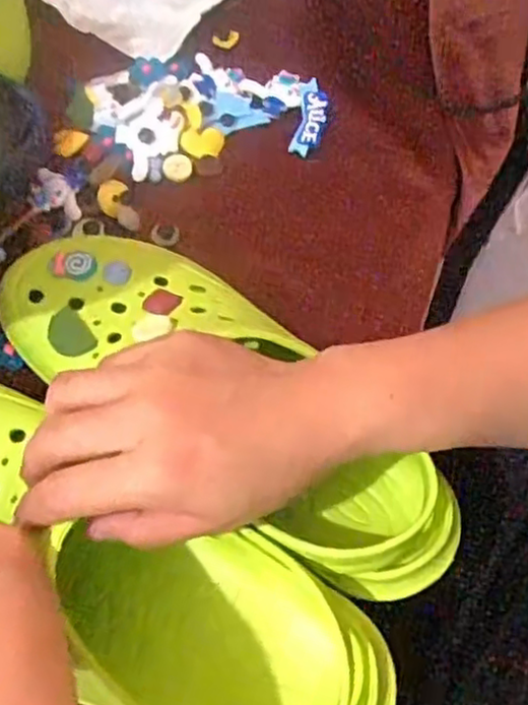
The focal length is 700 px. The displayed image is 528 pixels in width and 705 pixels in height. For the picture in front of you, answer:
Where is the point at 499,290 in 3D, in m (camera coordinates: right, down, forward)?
(0.496, -0.132, 1.445)

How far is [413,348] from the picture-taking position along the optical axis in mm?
339

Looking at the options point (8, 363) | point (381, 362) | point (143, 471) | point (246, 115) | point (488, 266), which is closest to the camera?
point (143, 471)

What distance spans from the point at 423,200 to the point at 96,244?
23.9cm

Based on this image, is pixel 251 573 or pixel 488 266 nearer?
pixel 251 573

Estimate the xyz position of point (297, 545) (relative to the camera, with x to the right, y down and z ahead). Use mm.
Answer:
(16, 89, 327)

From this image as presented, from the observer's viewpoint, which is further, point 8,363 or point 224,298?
point 8,363

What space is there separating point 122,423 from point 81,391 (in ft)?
0.095

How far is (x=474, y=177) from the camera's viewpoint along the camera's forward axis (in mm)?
496

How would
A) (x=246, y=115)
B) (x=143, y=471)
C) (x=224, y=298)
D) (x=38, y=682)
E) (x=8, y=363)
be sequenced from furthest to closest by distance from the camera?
(x=246, y=115)
(x=8, y=363)
(x=224, y=298)
(x=143, y=471)
(x=38, y=682)

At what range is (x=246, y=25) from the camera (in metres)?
0.583

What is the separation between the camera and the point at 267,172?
20.03 inches

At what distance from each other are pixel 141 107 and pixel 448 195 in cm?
23.1

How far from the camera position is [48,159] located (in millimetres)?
503

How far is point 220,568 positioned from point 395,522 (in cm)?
9.5

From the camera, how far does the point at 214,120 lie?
1.691 feet

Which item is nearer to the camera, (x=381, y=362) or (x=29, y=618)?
(x=29, y=618)

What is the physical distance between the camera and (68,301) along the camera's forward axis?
0.392 m

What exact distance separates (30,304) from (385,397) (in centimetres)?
20.1

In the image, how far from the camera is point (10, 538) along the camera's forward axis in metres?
0.291

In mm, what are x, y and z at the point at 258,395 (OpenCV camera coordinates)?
(-2, 19, 307)

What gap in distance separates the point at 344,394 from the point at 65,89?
0.349 meters

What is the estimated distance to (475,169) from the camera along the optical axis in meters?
0.494
